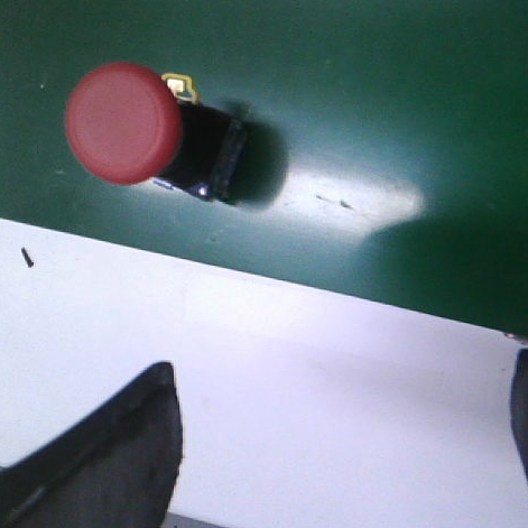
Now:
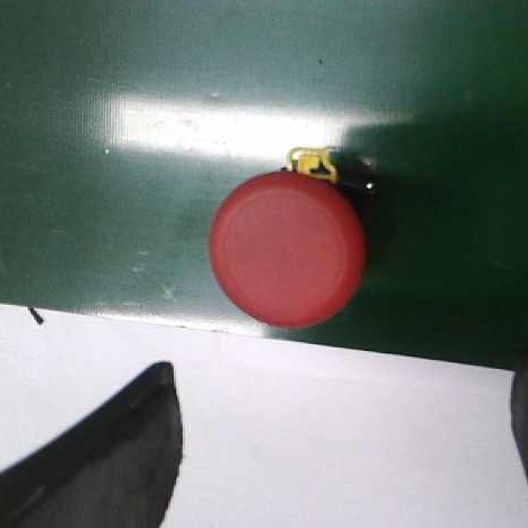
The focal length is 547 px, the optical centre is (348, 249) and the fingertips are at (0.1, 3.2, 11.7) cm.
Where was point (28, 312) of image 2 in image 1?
[21, 255]
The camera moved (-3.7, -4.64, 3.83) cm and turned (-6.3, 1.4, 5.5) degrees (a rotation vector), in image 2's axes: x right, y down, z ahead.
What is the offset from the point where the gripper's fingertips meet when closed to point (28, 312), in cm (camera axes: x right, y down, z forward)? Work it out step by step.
Same point in image 1: (21, 255)
Lens distortion: small
Without the rotation = (21, 255) rotated by (6.3, -1.4, -5.5) degrees = (1, 227)
Disparity in y = 227 - 312 = -85 px
Pixels from centre = 227 - 249 = -22 px
Depth = (focal length * move down - pixels from centre * move ahead) / disparity = (547 * (-4.64) - (-22) * 3.83) / (-85) = (-2538.08 - (-84.26)) / (-85) = -2453.82 / (-85) = 28.9 cm
Right of the camera ≈ -16.7 cm
Down from the camera ≈ 3.3 cm
Offset = (right, down, depth) - fingertips = (-16.7, 3.3, 28.9) - (0.1, 3.2, 11.7) = (-16.8, 0.1, 17.2) cm
Between the fingers? no
